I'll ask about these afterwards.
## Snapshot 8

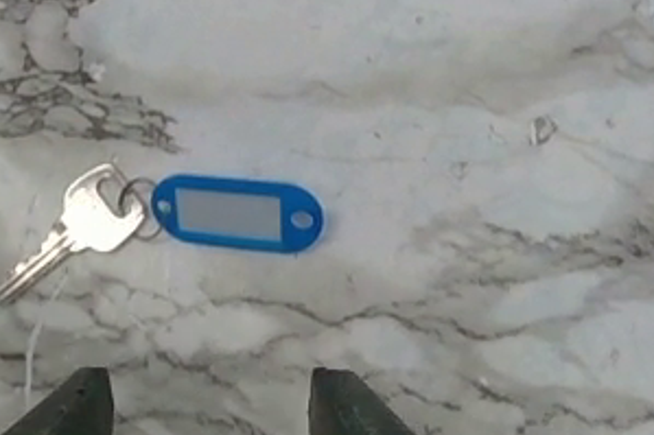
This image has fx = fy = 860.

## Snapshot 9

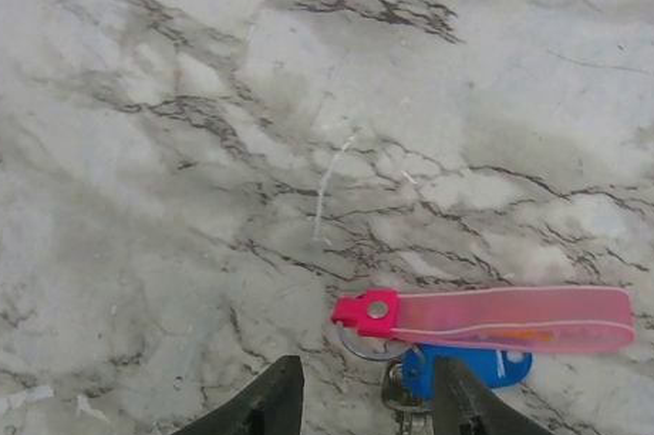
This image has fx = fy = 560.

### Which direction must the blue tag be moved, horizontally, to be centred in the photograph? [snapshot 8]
right

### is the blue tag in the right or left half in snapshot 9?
right

